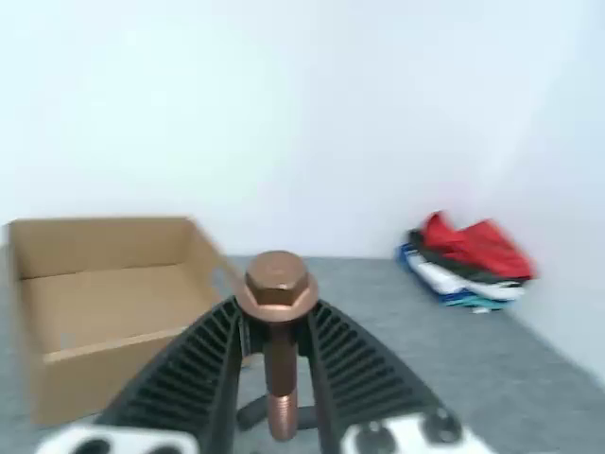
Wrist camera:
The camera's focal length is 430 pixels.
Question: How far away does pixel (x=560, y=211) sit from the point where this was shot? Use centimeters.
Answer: Estimated at 68.6cm.

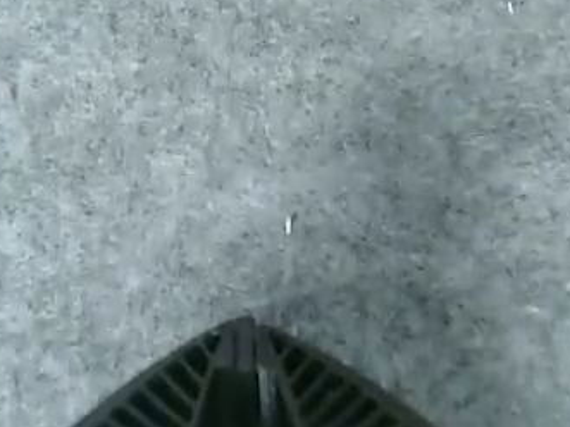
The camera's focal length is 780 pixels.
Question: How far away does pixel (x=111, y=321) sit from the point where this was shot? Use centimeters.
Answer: Estimated at 16.5cm.

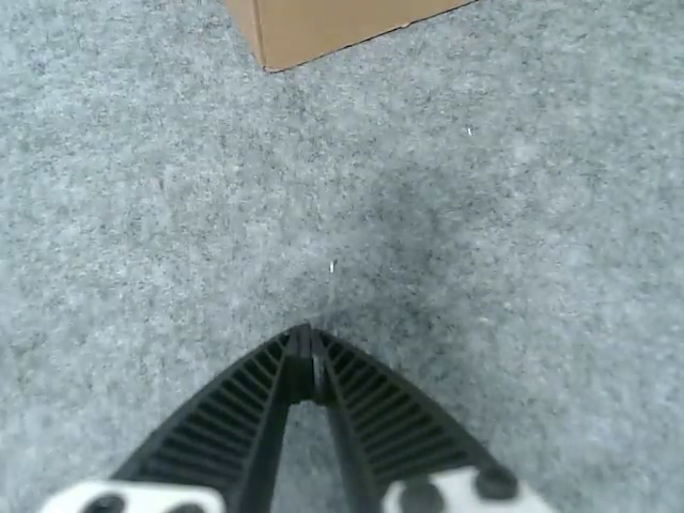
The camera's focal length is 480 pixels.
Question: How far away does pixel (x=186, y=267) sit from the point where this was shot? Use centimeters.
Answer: Estimated at 17.1cm.

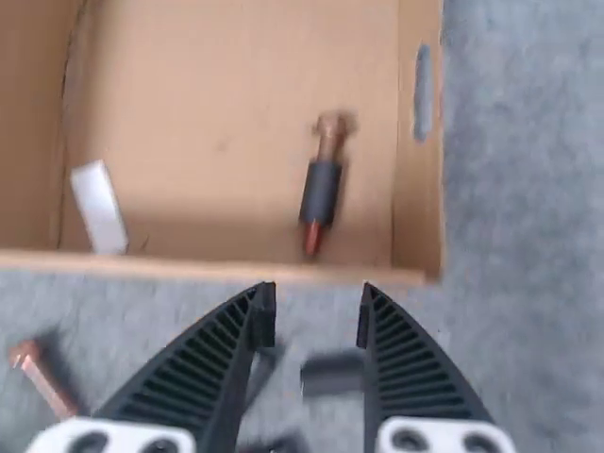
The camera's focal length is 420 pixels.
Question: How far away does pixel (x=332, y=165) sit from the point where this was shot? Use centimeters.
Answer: Estimated at 22.1cm.

